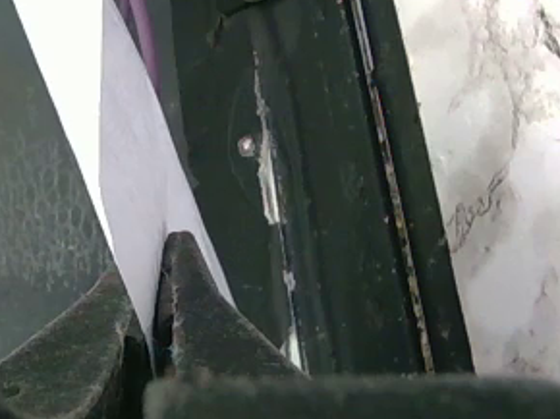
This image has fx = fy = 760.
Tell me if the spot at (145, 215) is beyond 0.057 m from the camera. Yes.
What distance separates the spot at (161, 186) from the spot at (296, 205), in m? ~0.292 m.
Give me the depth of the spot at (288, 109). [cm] ~42.2 cm.
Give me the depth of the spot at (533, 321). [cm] ~32.7 cm.
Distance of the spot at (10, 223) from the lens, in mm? ~584 mm.
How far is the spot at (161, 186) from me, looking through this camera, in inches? ~4.7 in.
